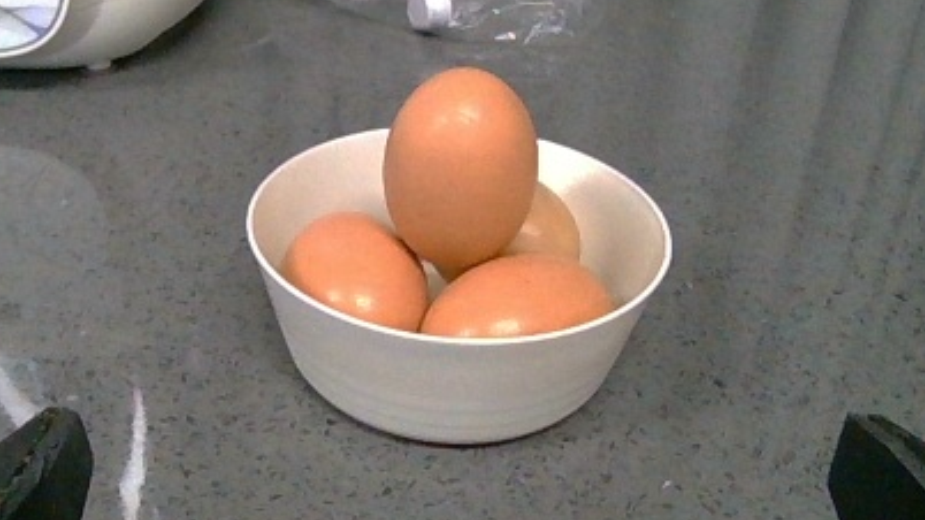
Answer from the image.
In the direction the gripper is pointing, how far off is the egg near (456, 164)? 140 mm.
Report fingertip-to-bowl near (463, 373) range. 123 mm.
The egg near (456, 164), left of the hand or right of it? Right.
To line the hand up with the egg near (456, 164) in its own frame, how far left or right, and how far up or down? 14 mm right, then 35 mm down.
